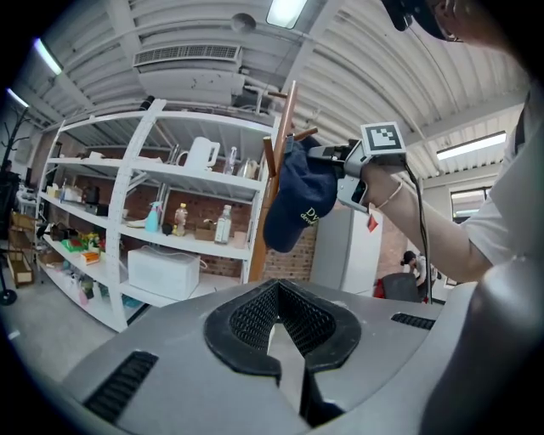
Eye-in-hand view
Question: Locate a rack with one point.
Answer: (274, 183)

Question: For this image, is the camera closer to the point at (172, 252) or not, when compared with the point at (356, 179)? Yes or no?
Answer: no

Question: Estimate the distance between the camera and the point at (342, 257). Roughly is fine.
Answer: ~1.03 metres

